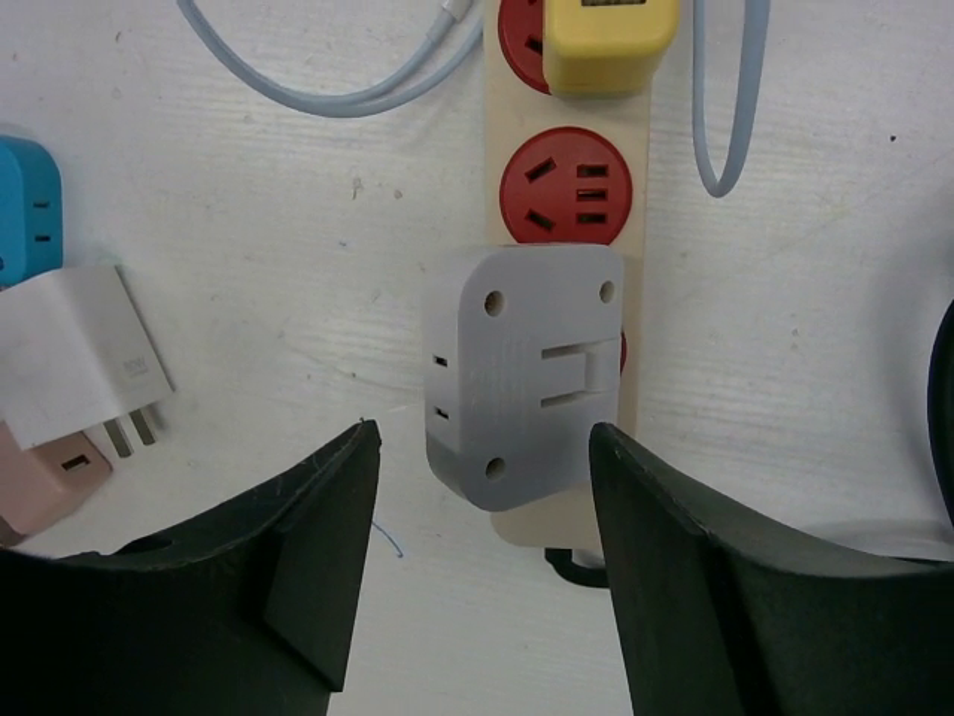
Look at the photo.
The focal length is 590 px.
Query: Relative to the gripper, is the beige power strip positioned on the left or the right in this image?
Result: right
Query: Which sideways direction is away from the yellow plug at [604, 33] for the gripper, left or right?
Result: left
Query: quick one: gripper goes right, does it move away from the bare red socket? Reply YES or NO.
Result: NO
